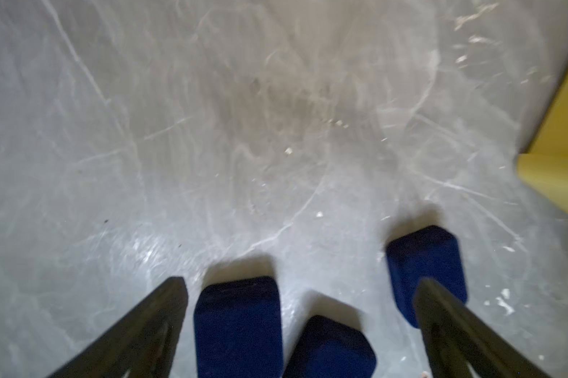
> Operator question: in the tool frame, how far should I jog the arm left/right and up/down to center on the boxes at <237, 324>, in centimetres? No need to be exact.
The in-plane displacement from the gripper axis to the boxes at <237, 324> amounts to 4 centimetres left and 6 centimetres down.
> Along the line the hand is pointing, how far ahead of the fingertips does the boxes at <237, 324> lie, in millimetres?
About 25 millimetres along the axis.
